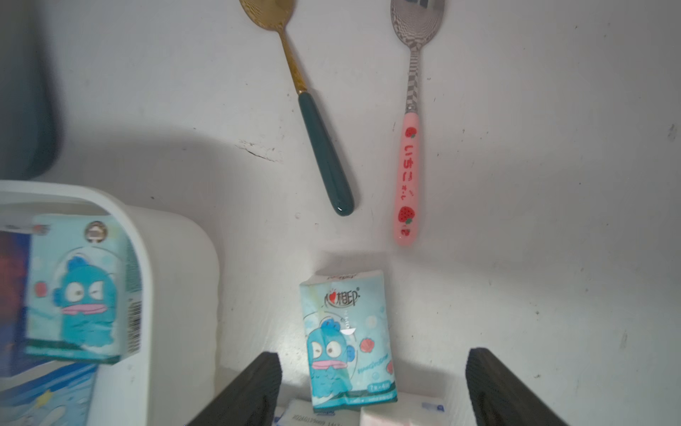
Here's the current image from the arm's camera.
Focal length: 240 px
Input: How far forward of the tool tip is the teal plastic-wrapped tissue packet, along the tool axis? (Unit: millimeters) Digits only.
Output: 37
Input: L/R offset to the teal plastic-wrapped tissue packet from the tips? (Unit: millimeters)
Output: left 7
